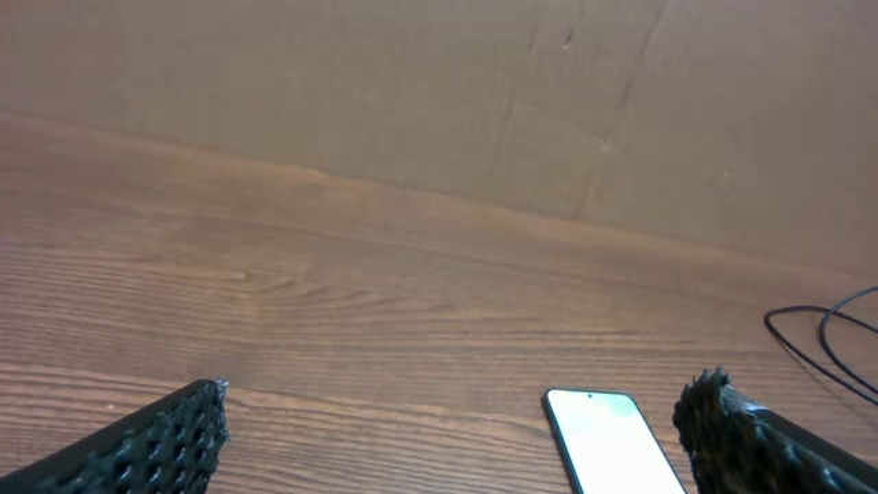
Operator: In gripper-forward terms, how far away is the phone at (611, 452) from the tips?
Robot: around 5.4 in
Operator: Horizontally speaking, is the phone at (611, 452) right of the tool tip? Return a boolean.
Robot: true
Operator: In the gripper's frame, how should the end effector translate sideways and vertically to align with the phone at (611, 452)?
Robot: right: 4.6 in, down: 7.3 in
